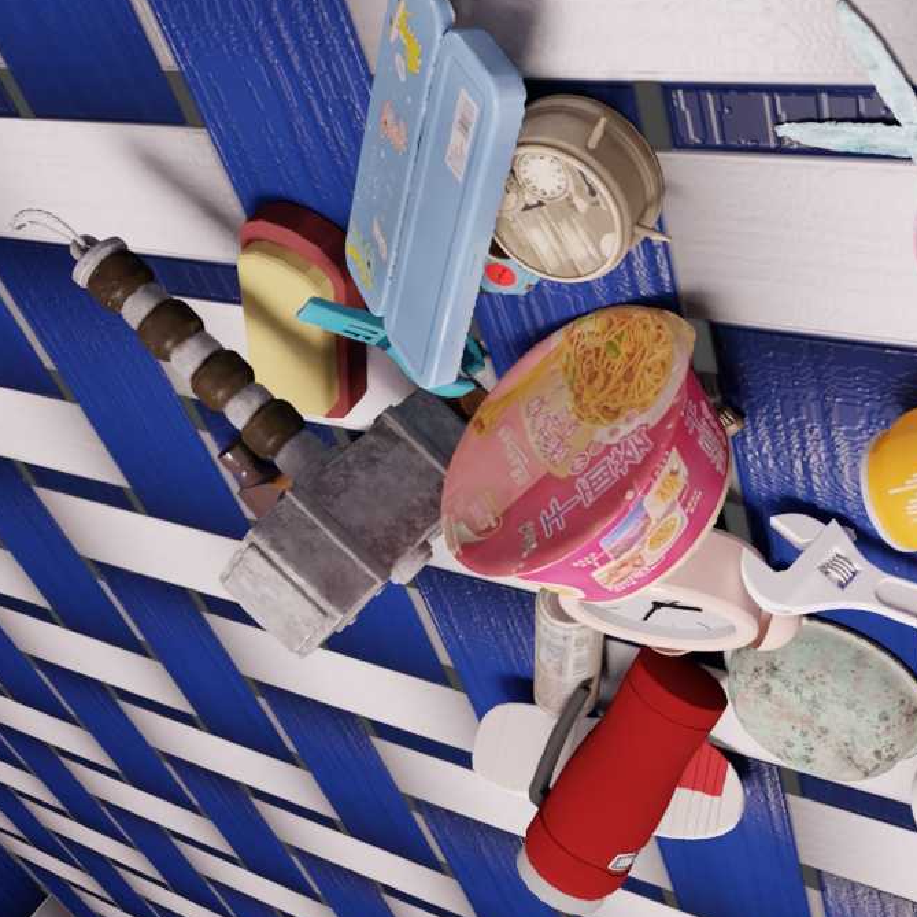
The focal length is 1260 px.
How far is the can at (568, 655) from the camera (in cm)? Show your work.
Edges: (556, 593), (554, 718)
True size parallel to the image plane ≈ 9.6 cm
Apparent size = √((556 − 554)² + (718 − 593)²) = 125 px
Depth = focal length × true size / apparent size = 1260 × 9.6 / 125 = 96.8 cm
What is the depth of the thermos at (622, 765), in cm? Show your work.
Edges: (710, 673), (555, 908)
True size parallel to the image plane ≈ 21.3 cm
Apparent size = √((710 − 555)² + (908 − 673)²) = 282 px
Depth = focal length × true size / apparent size = 1260 × 21.3 / 282 = 95.2 cm
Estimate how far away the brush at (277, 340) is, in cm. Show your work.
Edges: (286, 201), (312, 419)
True size parallel to the image plane ≈ 15.0 cm
Apparent size = √((312 − 286)² + (419 − 201)²) = 220 px
Depth = focal length × true size / apparent size = 1260 × 15.0 / 220 = 85.9 cm
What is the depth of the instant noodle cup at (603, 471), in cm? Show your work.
Edges: (603, 307), (603, 602)
True size parallel to the image plane ≈ 16.9 cm
Apparent size = 602 − 307 = 295 px
Depth = focal length × true size / apparent size = 1260 × 16.9 / 295 = 72.2 cm
